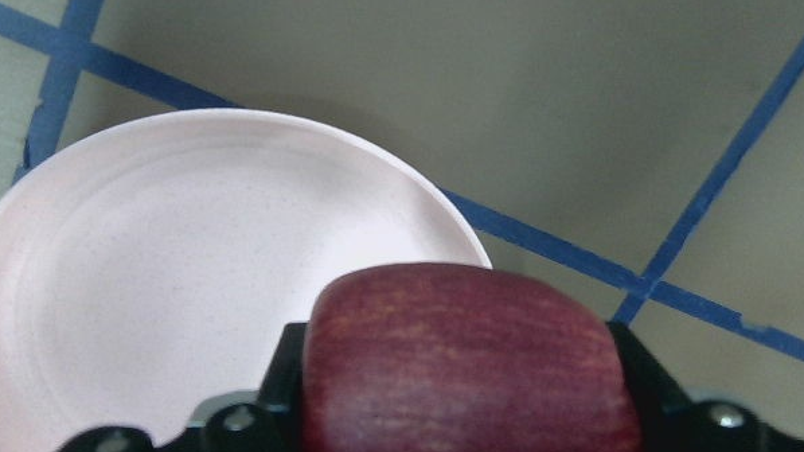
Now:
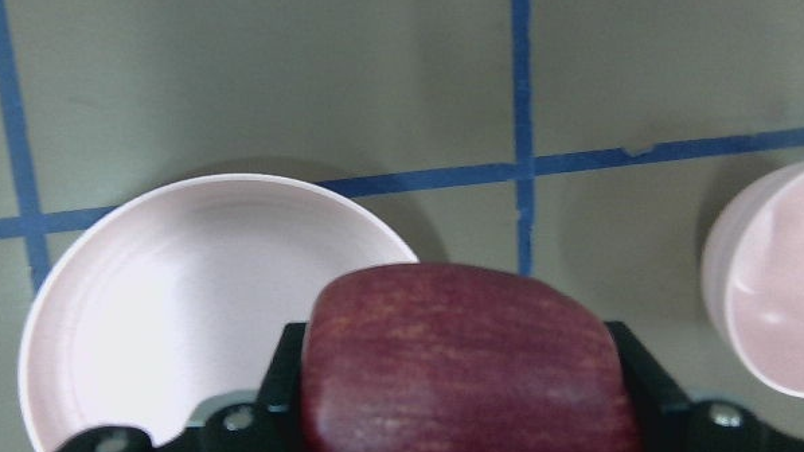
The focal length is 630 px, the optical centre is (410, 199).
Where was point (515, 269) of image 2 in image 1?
hidden
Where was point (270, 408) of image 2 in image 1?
on the gripper
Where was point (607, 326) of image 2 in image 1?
on the gripper
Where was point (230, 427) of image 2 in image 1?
on the gripper
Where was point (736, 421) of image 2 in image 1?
on the gripper
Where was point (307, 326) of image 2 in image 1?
on the gripper
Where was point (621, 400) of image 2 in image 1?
on the gripper
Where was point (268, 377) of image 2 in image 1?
on the gripper
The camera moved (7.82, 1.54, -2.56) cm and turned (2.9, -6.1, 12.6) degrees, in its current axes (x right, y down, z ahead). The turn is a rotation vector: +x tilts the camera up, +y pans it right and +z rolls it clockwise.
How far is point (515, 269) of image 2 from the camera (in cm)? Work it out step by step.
Match in image 1: hidden, so can't triangulate
Estimated depth ~ 33.4 cm
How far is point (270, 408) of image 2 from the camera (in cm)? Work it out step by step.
Match in image 1: it moves with the camera, so can't triangulate
Estimated depth ~ 11.3 cm
